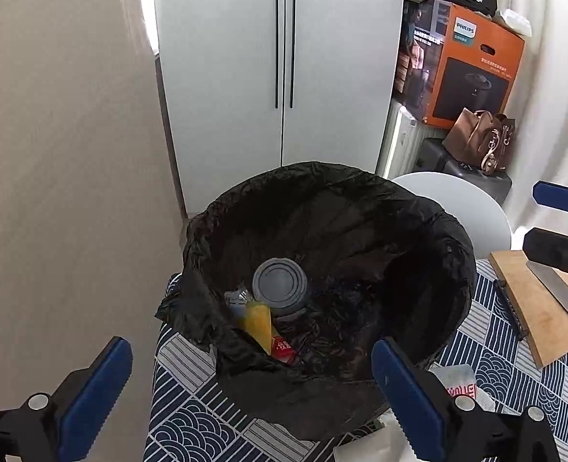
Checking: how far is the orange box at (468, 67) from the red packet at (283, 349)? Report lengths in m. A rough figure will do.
approx. 1.18 m

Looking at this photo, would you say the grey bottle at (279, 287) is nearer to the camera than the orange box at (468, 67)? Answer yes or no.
yes

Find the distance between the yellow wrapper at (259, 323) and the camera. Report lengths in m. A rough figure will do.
approx. 0.27 m

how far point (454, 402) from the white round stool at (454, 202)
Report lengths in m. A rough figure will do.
approx. 0.61 m

